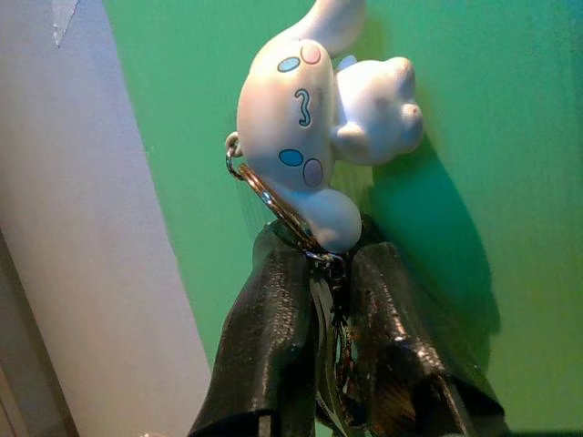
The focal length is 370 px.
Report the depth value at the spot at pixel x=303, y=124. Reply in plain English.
Roughly 75 millimetres from the viewpoint.
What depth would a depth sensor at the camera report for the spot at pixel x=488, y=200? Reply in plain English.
The camera is 86 millimetres from the spot at pixel x=488, y=200.
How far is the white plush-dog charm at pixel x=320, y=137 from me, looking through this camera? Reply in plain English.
The white plush-dog charm at pixel x=320, y=137 sits about 77 millimetres away.
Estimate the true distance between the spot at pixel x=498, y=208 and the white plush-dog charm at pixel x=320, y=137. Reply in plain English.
Roughly 46 millimetres in a straight line.
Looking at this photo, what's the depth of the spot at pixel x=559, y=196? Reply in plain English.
The camera is 80 millimetres from the spot at pixel x=559, y=196.
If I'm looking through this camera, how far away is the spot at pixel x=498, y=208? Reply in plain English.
It's roughly 86 millimetres from the lens.
